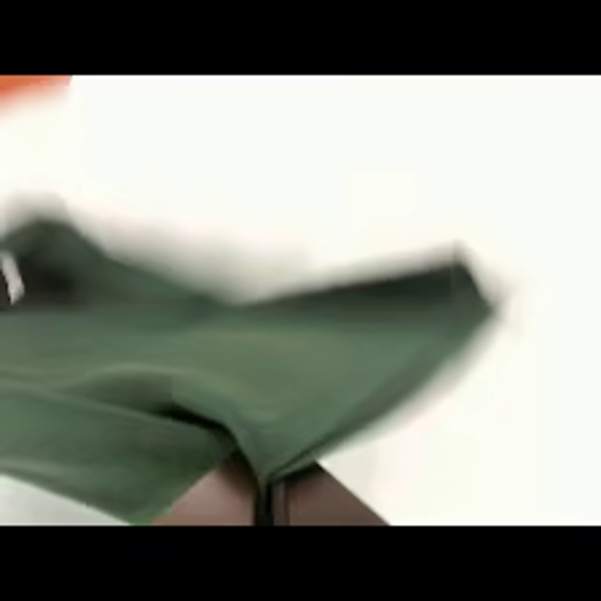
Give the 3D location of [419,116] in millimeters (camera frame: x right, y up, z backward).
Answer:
(128, 175, -495)

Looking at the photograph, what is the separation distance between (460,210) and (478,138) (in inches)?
2.20

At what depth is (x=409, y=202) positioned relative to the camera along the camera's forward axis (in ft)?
1.62

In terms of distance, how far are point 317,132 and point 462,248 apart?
16.6 cm

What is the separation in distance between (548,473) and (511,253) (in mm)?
160

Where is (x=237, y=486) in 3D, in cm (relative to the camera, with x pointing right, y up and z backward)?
(-0.6, -3.8, -15.2)

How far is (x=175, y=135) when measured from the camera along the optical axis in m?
0.61

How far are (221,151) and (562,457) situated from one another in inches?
15.43

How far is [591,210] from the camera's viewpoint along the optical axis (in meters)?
0.43

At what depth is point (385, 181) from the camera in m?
0.51

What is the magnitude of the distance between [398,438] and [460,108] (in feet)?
0.86

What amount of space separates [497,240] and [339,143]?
0.16 m

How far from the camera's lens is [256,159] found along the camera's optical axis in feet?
1.86

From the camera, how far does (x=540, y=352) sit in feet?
1.45

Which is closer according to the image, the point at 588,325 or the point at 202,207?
the point at 588,325

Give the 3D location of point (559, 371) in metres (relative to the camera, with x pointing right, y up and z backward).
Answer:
(0.210, -0.026, -0.435)

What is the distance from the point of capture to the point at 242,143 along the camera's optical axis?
1.889ft

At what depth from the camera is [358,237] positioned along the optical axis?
1.687ft

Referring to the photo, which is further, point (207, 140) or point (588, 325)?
point (207, 140)

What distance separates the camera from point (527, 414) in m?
0.44
